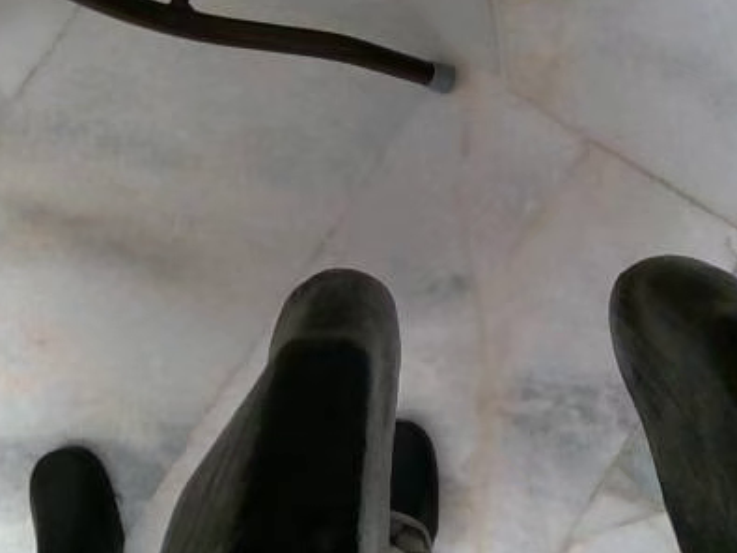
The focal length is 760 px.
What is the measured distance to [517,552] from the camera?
2.048 ft

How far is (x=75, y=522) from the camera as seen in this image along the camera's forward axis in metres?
0.626

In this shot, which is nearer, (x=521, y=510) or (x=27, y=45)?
(x=521, y=510)

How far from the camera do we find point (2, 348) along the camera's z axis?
68.6 centimetres

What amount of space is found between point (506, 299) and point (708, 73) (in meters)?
0.268

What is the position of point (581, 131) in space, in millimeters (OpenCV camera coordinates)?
(187, -126, 647)

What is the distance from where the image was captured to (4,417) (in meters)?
0.680

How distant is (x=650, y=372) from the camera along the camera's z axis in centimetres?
9.1

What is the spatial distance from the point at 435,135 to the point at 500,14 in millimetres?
126

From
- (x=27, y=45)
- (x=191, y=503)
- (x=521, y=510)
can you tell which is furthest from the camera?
(x=27, y=45)

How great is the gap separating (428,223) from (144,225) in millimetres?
252

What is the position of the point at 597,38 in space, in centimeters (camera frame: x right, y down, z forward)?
(20.4, -21.1, 65.4)

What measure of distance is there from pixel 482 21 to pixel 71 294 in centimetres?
43.9

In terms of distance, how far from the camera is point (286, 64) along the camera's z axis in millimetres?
680

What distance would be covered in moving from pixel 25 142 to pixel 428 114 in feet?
1.207

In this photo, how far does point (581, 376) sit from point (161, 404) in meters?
0.361

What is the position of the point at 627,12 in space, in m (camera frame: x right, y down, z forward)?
(0.232, -0.236, 0.654)

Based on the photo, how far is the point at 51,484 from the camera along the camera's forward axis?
649 mm

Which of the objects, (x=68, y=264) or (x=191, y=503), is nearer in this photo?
(x=191, y=503)

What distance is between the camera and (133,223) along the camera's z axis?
682 millimetres

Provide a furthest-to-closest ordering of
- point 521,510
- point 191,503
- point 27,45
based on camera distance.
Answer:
point 27,45
point 521,510
point 191,503

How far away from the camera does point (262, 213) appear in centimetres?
67.0
